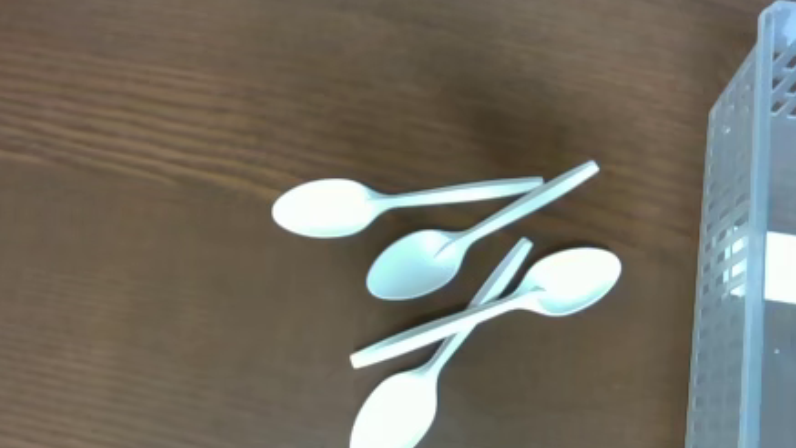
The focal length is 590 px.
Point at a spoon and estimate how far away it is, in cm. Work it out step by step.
Position in the image: (572, 277)
Endpoints: (353, 367), (617, 262)
Apparent size = √((617 − 353)² + (367 − 262)²) = 284 px
Physical size ≈ 17.0 cm
Distance from the camera = focal length × physical size / apparent size = 590 × 17.0 / 284 = 35.3 cm
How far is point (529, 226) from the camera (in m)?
0.372
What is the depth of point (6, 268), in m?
0.353
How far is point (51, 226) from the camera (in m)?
0.360
